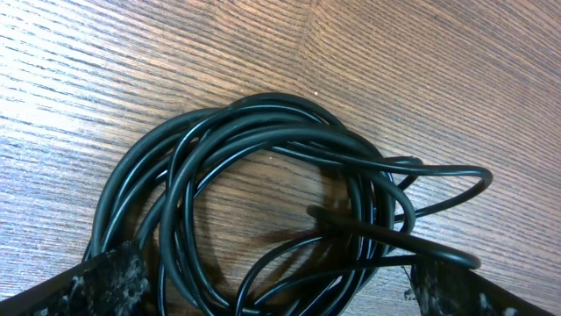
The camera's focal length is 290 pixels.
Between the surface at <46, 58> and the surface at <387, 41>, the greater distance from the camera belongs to the surface at <387, 41>.
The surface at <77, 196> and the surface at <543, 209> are 24.2 cm apart.
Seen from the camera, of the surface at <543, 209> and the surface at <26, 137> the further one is the surface at <543, 209>.
